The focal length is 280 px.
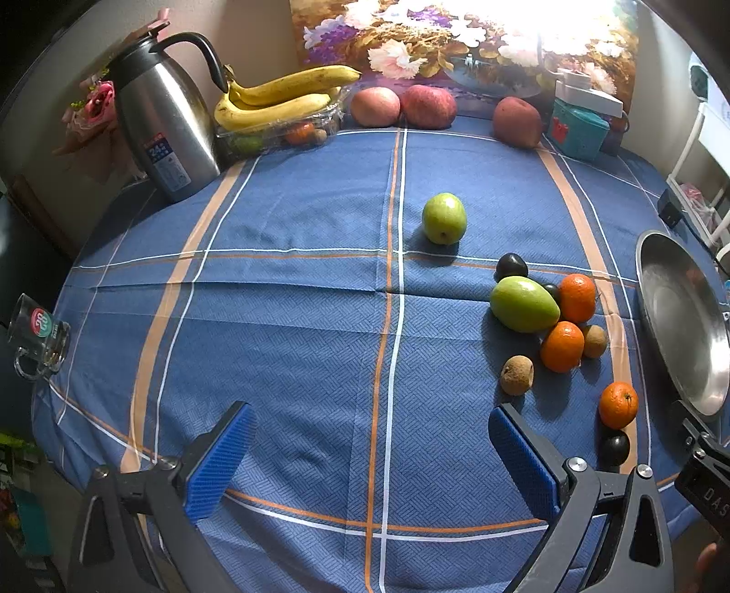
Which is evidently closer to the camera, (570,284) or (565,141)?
(570,284)

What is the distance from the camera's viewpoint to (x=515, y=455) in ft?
0.25

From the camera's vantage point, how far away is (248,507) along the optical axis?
5.98 inches

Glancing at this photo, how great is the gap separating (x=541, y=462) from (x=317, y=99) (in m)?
0.41

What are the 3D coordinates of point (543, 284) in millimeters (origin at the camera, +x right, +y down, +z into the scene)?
(137, -29, 189)

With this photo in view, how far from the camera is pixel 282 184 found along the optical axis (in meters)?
0.29

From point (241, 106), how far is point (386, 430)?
1.474 feet

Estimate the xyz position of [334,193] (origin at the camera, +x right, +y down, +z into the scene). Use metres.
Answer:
(-0.036, -0.134, 0.272)

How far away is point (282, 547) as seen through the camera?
13.8cm

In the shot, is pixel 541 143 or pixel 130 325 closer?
pixel 130 325

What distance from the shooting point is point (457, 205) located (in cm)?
21.1

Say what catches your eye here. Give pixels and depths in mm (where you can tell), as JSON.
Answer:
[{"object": "green mango", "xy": [524, 303], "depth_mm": 170}, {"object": "teal box", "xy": [578, 129]}, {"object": "steel thermos", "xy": [161, 123]}, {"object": "glass mug", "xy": [39, 335]}, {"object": "plastic tray", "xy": [269, 139], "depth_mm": 311}, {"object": "green apple", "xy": [443, 218], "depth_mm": 207}]

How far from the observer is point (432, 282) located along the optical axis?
216mm

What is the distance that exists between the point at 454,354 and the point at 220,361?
0.18 m

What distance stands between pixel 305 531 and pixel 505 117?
0.49m

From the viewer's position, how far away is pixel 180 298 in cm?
23.6

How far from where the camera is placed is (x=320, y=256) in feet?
0.78

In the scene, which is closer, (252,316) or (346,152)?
(252,316)
